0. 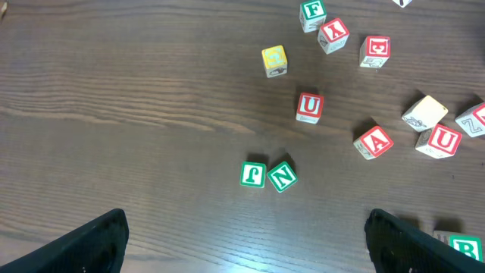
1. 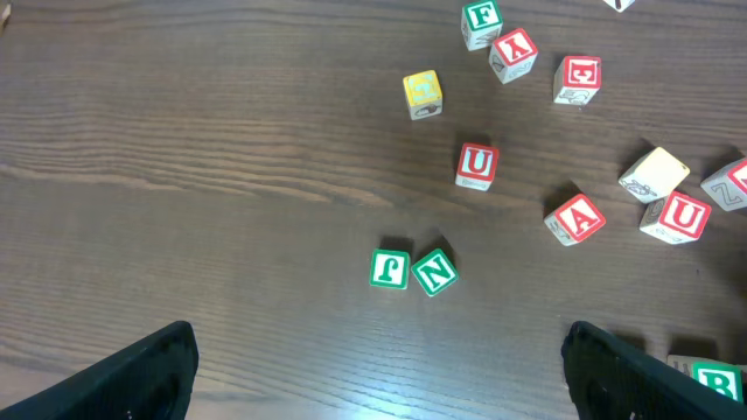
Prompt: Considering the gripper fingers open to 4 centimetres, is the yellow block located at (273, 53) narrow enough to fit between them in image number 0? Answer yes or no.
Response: Yes

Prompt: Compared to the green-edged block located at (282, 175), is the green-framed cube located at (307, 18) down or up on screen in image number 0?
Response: Up

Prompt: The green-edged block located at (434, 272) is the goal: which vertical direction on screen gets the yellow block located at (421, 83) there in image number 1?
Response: Down

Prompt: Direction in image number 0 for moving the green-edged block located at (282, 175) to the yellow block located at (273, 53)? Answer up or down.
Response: Up

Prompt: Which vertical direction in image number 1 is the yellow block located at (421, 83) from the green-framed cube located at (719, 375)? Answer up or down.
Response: Up

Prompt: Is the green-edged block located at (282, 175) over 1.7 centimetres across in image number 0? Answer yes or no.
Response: Yes

